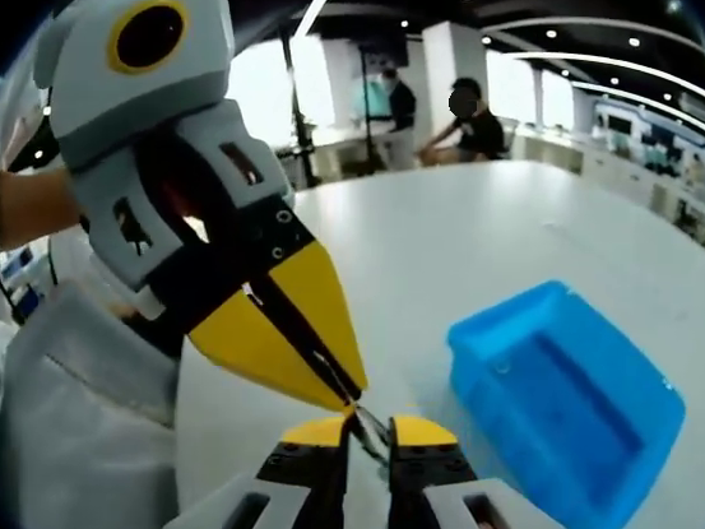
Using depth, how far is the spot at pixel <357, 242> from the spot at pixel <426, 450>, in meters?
Just about 0.341 m.

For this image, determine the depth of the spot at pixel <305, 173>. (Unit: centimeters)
Roughly 93.2 cm from the viewpoint.

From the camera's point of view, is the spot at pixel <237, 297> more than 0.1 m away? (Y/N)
N.

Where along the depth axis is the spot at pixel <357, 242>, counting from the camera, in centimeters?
The camera is 39.8 cm from the spot at pixel <357, 242>.

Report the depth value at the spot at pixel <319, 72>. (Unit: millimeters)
Maybe 3116 mm.

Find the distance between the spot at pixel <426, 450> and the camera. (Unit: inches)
Its depth is about 2.7 in.

